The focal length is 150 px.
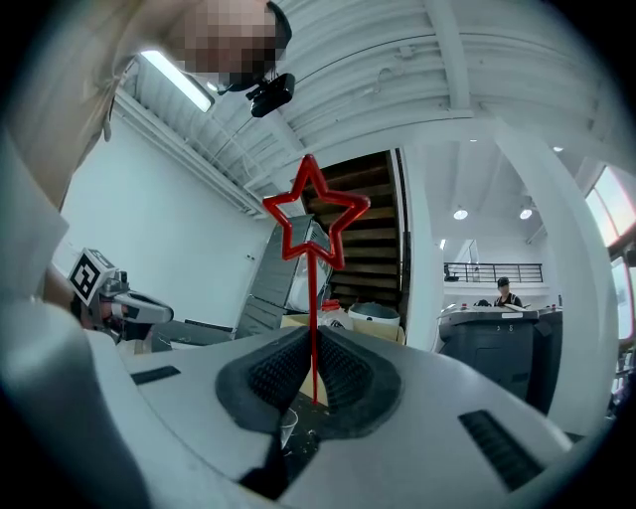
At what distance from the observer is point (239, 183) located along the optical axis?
2.560 m

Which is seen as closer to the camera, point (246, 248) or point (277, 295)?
point (277, 295)

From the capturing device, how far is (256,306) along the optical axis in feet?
4.006

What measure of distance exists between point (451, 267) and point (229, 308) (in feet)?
25.582

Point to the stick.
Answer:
[313, 299]

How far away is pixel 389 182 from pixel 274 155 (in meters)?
1.572

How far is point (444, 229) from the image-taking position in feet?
11.872

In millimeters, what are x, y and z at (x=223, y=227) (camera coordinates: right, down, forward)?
(-1790, -465, 2616)

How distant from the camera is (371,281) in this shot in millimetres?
2359

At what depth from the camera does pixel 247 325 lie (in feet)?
3.875

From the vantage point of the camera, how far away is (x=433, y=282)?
61.8 cm

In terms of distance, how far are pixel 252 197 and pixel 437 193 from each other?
387.5cm

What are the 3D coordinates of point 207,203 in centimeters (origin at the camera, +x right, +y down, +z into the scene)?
(-198.9, -87.8, 233.5)

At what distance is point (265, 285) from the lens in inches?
50.08

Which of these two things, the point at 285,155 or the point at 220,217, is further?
the point at 220,217

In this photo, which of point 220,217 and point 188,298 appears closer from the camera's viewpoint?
point 188,298

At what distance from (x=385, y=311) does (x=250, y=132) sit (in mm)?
2648

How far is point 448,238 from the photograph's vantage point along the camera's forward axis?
12.817 ft
